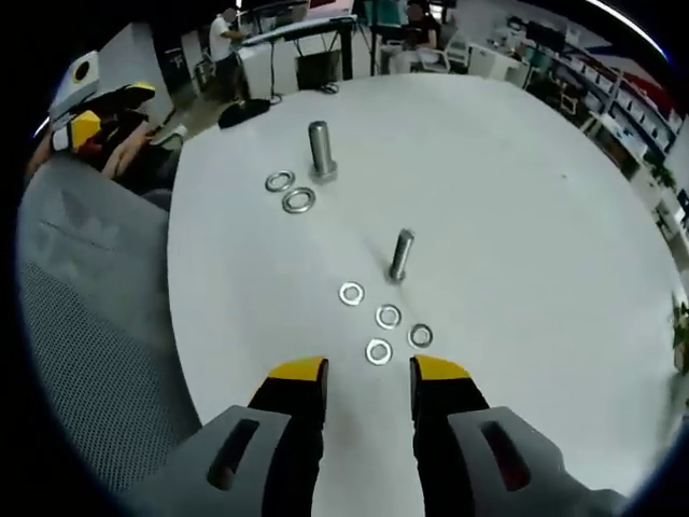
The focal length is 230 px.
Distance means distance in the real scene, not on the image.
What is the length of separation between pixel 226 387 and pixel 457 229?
0.248 meters

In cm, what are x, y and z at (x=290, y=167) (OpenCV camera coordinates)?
(-8.7, -11.1, 25.6)

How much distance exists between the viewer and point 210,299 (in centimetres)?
17.3

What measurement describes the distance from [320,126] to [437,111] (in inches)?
11.13

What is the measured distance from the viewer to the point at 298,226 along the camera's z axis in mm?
210

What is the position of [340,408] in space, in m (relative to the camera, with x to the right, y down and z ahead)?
(-0.014, 0.105, 0.133)

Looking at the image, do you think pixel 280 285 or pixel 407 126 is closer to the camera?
pixel 280 285

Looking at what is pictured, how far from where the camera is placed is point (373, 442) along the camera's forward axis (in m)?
0.120

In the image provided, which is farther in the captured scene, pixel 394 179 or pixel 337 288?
pixel 394 179

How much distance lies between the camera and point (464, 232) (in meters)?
0.205

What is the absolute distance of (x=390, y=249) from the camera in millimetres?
196

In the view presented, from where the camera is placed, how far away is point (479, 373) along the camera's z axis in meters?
0.142

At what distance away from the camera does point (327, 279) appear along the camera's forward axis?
183mm

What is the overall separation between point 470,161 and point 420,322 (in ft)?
0.760

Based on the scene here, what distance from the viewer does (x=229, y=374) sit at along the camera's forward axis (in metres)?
0.142

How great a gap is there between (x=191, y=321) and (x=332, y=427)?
153 millimetres

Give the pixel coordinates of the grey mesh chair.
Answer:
(97, 355)

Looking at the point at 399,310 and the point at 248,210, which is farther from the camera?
the point at 248,210
